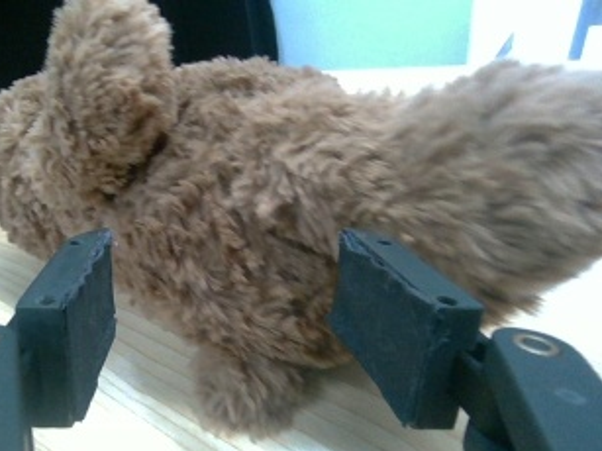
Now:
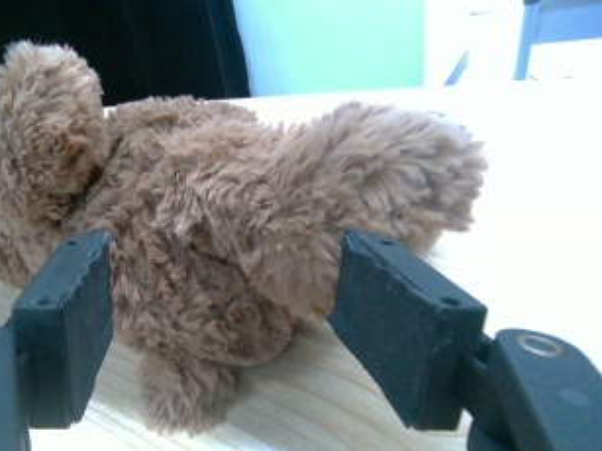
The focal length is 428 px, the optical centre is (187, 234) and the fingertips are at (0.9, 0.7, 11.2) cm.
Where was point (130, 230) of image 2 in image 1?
[198, 209]
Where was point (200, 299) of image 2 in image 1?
[279, 291]
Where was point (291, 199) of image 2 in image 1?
[427, 179]
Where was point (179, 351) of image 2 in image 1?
[245, 348]
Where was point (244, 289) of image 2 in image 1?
[328, 282]
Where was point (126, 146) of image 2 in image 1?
[195, 111]
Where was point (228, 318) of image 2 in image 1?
[309, 315]
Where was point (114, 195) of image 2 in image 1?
[182, 167]
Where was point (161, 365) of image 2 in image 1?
[221, 361]
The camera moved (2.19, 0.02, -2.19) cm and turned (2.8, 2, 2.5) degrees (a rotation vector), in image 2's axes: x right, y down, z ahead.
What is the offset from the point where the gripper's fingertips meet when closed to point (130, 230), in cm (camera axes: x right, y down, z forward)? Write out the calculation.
Same point in image 1: (198, 209)
Lens distortion: small
Corrected for the turn = (198, 209) rotated by (-2.8, -2, -2.5) degrees = (182, 230)
Shift in x = 182 − 130 = 52 px
Pixels from centre = 182 − 187 = -5 px
Depth = (focal length × move right − pixels from centre × move ahead) / shift = (428 × 2.19 − (-5) × (-2.19)) / 52 = (937.32 − 10.95) / 52 = 926.37 / 52 = 17.8 cm
Right of the camera = (x − centre x) × depth / focal length = (130 − 187) × 17.8 / 428 = -2.4 cm
Down from the camera = (y − centre y) × depth / focal length = (230 − 234) × 17.8 / 428 = -0.2 cm
From the fingertips = (right, down, depth) − fingertips = (-2.4, -0.2, 17.8) − (0.9, 0.7, 11.2) = (-3.3, -0.9, 6.6) cm
If I closed now, would that point be between the fingertips? no
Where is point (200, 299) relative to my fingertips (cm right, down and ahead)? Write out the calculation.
Same point in image 1: (279, 291)
Lens distortion: small
Corrected for the turn = (279, 291) rotated by (-2.8, -2, -2.5) degrees = (267, 308)
Shift in x = 267 − 200 = 67 px
Pixels from centre = 267 − 187 = 80 px
Depth = (focal length × move right − pixels from centre × move ahead) / shift = (428 × 2.19 − 80 × (-2.19)) / 67 = (937.32 − (-175.2)) / 67 = 1112.52 / 67 = 16.6 cm
Right of the camera = (x − centre x) × depth / focal length = (200 − 187) × 16.6 / 428 = 0.5 cm
Down from the camera = (y − centre y) × depth / focal length = (299 − 234) × 16.6 / 428 = 2.5 cm
From the fingertips = (right, down, depth) − fingertips = (0.5, 2.5, 16.6) − (0.9, 0.7, 11.2) = (-0.4, 1.8, 5.4) cm
If I closed now, would that point be between the fingertips? no
